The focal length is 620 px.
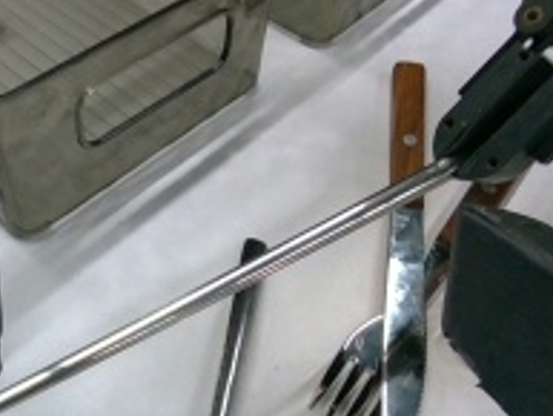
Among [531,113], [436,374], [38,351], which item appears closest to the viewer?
[531,113]

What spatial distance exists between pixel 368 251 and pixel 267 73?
11.8cm

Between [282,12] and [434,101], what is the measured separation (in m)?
0.095

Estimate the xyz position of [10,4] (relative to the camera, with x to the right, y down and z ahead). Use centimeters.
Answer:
(-15.4, -11.8, 33.8)

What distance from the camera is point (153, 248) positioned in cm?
25.0

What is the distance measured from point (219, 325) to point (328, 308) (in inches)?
1.68

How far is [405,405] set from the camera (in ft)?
0.719

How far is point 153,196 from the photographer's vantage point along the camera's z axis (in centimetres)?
26.6

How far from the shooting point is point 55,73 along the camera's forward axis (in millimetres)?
196

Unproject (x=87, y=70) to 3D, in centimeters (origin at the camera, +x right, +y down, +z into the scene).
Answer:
(-6.6, -4.8, 20.8)

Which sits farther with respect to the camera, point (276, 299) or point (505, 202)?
point (505, 202)

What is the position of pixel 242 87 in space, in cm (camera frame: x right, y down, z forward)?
(-1.8, -6.0, 30.8)

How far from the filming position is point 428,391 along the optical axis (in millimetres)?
229

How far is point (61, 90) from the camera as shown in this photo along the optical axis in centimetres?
20.4

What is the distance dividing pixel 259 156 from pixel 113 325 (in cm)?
10.8

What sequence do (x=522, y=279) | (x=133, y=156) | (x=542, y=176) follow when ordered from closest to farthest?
(x=522, y=279) < (x=133, y=156) < (x=542, y=176)

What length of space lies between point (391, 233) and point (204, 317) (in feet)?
0.277

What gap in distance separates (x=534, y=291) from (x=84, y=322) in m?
0.175

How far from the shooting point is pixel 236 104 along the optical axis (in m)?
0.311

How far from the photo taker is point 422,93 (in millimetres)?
320

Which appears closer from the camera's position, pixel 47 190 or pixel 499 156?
pixel 499 156

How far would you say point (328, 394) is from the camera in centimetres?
22.2
